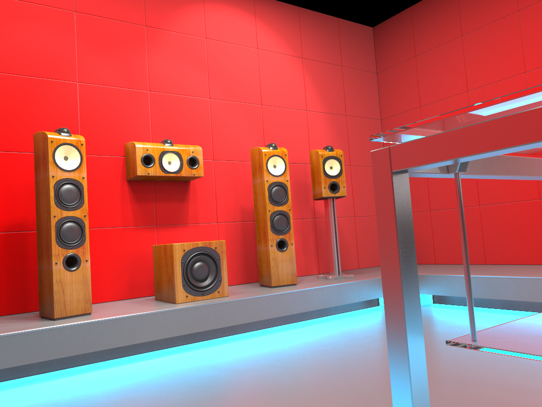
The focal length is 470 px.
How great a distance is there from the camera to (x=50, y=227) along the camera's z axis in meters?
2.50

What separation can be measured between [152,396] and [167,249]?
3.72 feet

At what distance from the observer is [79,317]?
2.53 m

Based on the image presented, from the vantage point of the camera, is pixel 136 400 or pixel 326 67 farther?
pixel 326 67

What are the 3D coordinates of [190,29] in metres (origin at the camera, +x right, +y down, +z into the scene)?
(-0.64, -1.38, 3.74)

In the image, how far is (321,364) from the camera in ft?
7.17

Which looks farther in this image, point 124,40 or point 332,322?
point 124,40

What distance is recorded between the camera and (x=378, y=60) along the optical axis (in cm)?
493

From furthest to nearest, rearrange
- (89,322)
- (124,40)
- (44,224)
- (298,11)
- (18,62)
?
1. (298,11)
2. (124,40)
3. (18,62)
4. (44,224)
5. (89,322)

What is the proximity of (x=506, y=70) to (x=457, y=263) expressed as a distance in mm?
1676

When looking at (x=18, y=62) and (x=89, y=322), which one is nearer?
(x=89, y=322)

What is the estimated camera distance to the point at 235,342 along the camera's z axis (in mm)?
2803

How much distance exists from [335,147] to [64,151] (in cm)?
260

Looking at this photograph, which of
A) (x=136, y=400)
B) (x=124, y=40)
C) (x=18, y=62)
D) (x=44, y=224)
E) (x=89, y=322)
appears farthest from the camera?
(x=124, y=40)

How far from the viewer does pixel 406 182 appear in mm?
449

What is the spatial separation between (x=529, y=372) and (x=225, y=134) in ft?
8.87

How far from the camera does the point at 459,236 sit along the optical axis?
4.18 metres

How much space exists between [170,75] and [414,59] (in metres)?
2.39

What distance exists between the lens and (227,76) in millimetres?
3888

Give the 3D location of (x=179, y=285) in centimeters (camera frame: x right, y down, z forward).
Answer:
(-55, 49, 282)

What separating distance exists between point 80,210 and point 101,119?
913 millimetres

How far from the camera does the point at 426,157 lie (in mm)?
406

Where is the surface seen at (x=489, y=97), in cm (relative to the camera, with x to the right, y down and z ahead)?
(183, -88, 392)
